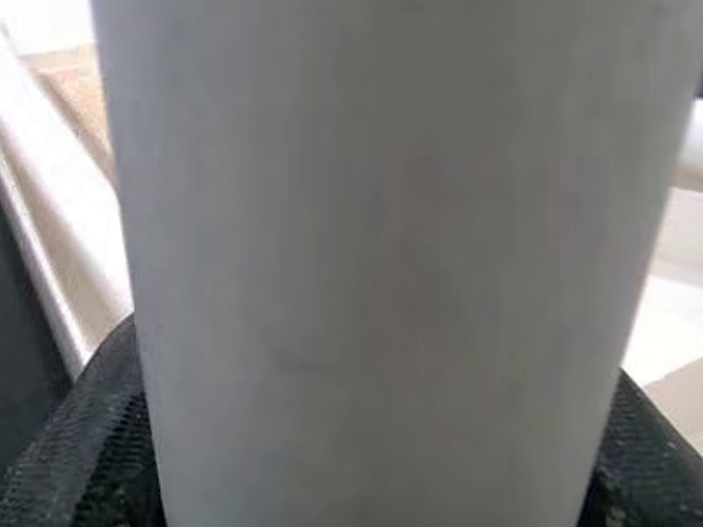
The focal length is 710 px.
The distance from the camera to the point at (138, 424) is 62 millimetres.
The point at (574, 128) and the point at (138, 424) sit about 44 millimetres from each other.
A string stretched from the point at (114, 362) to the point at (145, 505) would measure 15 millimetres.
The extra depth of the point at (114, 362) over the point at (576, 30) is 25 millimetres.
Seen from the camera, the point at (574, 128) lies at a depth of 46 millimetres.
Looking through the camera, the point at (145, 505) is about 60 millimetres away.
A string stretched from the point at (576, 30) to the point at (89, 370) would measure 53 millimetres.
